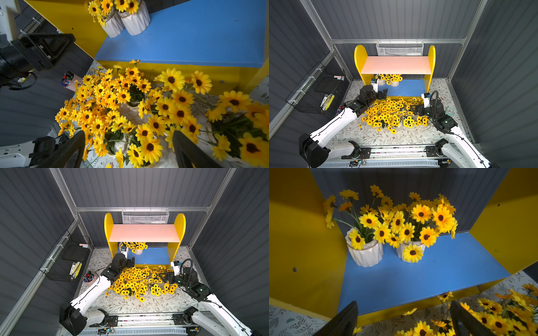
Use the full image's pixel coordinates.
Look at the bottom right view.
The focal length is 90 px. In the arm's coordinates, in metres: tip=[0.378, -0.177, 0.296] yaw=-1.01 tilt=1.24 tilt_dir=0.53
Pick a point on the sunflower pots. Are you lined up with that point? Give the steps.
Sunflower pots: at (365, 255)
Going straight down, the gripper lands at: (398, 326)
Offset right in the picture ~ -0.088 m
Offset up in the picture ~ 0.130 m
Picture right, in the arm's axes = (cos(yaw), sin(yaw)) = (cos(-1.01), sin(-1.01)) = (0.532, -0.847)
Picture up, in the arm's axes = (-sin(yaw), cos(yaw)) = (0.847, 0.532)
Move = offset right * picture right + offset up * picture up = -0.088 * (0.532, -0.847) + 0.130 * (0.847, 0.532) = (0.063, 0.144) m
Goal = tip + move = (0.378, -0.177) + (0.063, 0.144) = (0.441, -0.033) m
Length of the move = sqrt(0.063**2 + 0.144**2) = 0.157 m
Lined up (within 0.02 m)? 0.157 >= 0.02, so no
